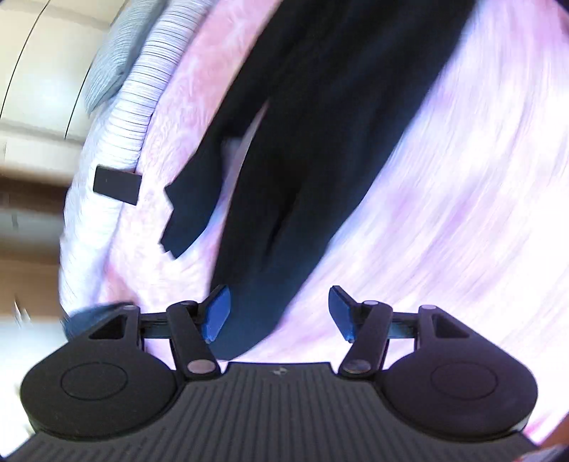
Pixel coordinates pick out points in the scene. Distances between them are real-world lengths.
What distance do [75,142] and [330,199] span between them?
2017 millimetres

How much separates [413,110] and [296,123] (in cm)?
11.9

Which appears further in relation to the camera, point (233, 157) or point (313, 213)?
point (233, 157)

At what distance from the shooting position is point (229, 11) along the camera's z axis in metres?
0.40

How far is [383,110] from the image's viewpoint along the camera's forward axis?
182 mm

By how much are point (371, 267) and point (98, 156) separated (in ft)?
2.25

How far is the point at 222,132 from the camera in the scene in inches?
12.77

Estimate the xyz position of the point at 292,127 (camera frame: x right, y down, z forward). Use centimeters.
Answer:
(1.2, -10.3, 25.0)

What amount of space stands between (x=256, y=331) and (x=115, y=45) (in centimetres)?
76.2

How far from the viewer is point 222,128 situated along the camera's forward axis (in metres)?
0.32

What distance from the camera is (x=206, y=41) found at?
44.2 cm

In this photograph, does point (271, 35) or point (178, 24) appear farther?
point (178, 24)

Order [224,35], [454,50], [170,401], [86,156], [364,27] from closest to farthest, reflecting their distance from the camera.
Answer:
[170,401]
[454,50]
[364,27]
[224,35]
[86,156]

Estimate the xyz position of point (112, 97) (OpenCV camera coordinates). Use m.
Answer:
(-0.518, -0.409, 0.614)

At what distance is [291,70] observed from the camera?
259 mm

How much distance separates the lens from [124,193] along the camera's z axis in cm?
56.3

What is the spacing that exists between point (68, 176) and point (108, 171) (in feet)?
4.75

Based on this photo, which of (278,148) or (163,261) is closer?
(278,148)

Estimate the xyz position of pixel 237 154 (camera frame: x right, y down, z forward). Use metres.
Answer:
(-0.053, -0.093, 0.308)

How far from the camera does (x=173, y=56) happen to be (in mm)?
509

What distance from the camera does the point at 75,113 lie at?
129.9cm

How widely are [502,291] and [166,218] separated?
1.490 ft

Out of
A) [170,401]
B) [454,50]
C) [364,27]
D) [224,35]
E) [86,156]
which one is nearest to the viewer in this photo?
[170,401]
